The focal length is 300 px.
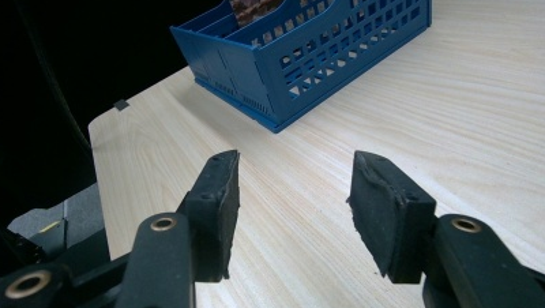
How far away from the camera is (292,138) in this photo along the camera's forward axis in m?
0.305

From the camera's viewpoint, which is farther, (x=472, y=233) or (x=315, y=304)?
(x=315, y=304)

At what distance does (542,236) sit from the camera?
0.169 meters

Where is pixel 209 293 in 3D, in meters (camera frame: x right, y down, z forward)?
(-0.044, 0.097, 0.204)

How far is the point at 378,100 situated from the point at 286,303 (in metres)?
0.219

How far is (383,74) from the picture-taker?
1.120ft

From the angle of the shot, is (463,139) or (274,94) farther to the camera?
(274,94)

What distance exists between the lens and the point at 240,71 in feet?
1.035

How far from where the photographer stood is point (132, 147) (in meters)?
0.394

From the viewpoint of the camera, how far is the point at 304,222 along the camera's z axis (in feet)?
0.737

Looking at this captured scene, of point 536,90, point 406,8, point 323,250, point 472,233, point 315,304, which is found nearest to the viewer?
point 472,233

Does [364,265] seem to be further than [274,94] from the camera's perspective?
No

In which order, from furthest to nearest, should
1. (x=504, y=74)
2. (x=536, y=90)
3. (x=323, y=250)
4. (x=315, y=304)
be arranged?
(x=504, y=74) > (x=536, y=90) > (x=323, y=250) > (x=315, y=304)

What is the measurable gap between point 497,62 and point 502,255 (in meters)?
0.319

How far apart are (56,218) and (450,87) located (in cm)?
175.1

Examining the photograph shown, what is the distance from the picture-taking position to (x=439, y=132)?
250 millimetres

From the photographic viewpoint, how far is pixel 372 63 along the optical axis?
357 mm

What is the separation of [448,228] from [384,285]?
127mm

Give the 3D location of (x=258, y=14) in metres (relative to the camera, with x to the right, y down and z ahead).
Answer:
(-0.021, -0.208, 0.439)

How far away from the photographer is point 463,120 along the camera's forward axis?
25.2 centimetres

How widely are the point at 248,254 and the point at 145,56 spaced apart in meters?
0.786

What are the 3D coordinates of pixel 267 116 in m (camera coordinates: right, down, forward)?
(-0.005, -0.041, 0.329)

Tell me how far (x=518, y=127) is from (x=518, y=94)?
1.77 inches
